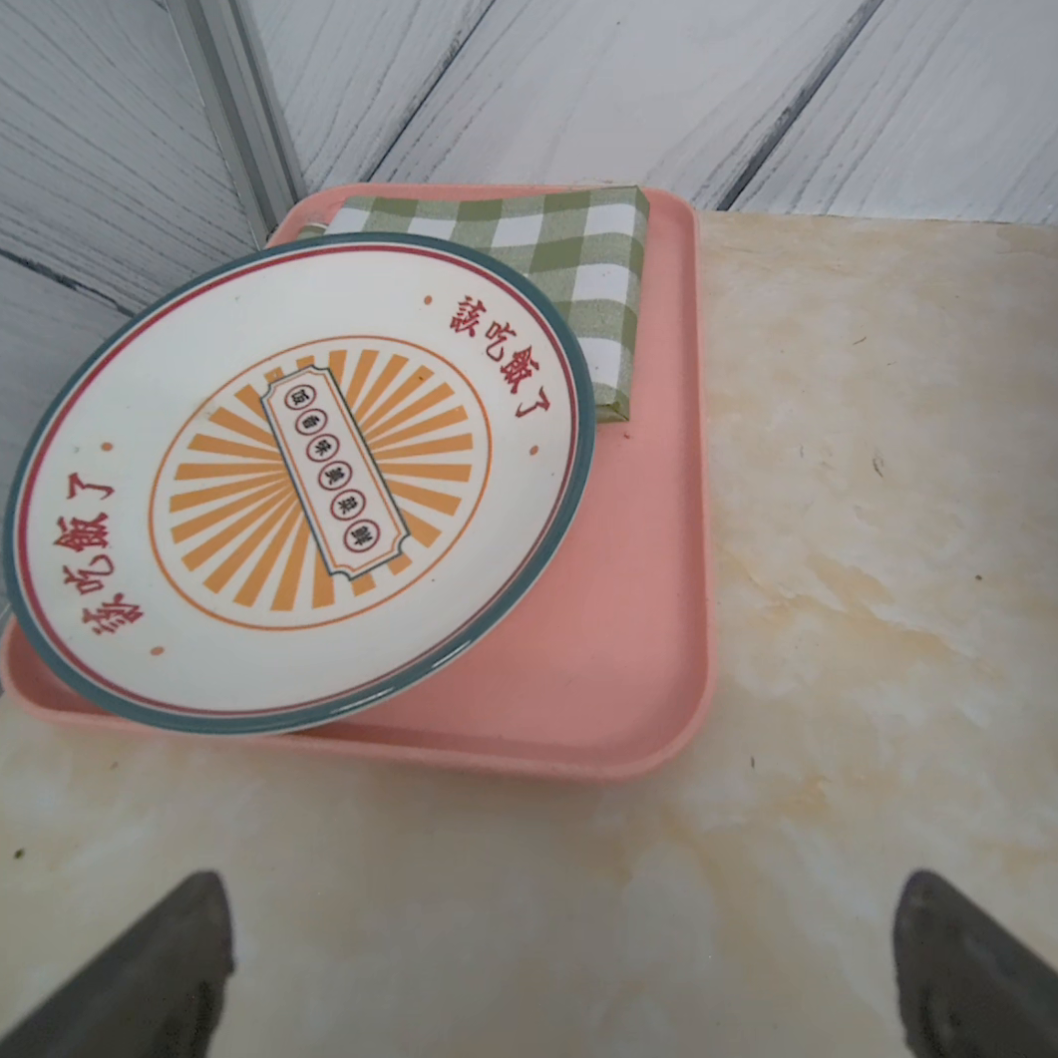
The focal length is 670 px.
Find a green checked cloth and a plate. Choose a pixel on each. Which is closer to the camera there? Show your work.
Green checked cloth: at (566, 240), depth ≈ 32.4 cm
Plate: at (308, 461), depth ≈ 24.6 cm
Depths: 24.6 < 32.4
Closer: plate
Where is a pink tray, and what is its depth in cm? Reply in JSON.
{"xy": [580, 689], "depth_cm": 20.0}
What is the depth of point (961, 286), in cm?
32.1
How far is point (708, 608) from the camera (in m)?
0.20
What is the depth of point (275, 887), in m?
0.17
